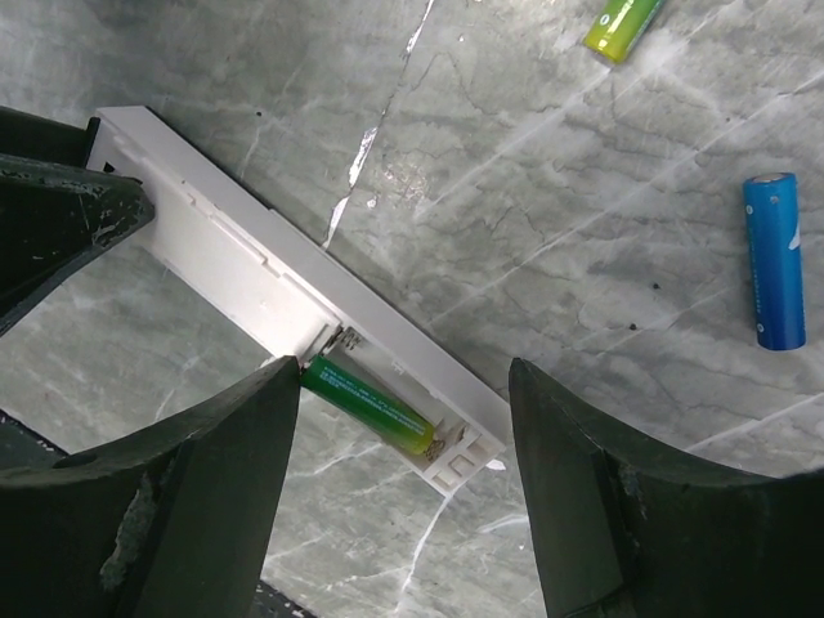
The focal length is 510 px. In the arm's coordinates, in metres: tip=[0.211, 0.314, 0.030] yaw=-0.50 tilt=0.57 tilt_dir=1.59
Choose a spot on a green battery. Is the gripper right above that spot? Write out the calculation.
Green battery: pixel (390, 417)
Where the gripper would land: (403, 368)
Gap right in the picture ≈ -0.002 m
Gap up in the picture ≈ -0.013 m
Picture right, in the arm's axes = (cos(yaw), sin(yaw)) = (cos(-0.50), sin(-0.50)) = (0.878, -0.479)
Picture up, in the arm's axes = (-sin(yaw), cos(yaw)) = (0.479, 0.878)
Move = gap right × picture right + gap up × picture up = -0.002 × (0.878, -0.479) + (-0.013) × (0.479, 0.878) = (-0.008, -0.010) m
Target = tip + move = (0.211, 0.314) + (-0.008, -0.010) = (0.203, 0.304) m
Length of the move = √((-0.008)² + (-0.010)²) = 0.013 m
Lined up (within 0.02 m)? 0.013 < 0.02, so yes
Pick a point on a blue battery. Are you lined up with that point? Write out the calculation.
Blue battery: pixel (770, 196)
Where the gripper would land: (403, 368)
Gap right in the picture ≈ 0.086 m
Gap up in the picture ≈ 0.054 m
Picture right, in the arm's axes = (cos(yaw), sin(yaw)) = (cos(-0.50), sin(-0.50)) = (0.878, -0.479)
Picture up, in the arm's axes = (-sin(yaw), cos(yaw)) = (0.479, 0.878)
Move = gap right × picture right + gap up × picture up = 0.086 × (0.878, -0.479) + 0.054 × (0.479, 0.878) = (0.101, 0.006) m
Target = tip + move = (0.211, 0.314) + (0.101, 0.006) = (0.312, 0.320) m
Length of the move = √(0.101² + 0.006²) = 0.101 m
Lined up (within 0.02 m)? 0.101 ≥ 0.02, so no
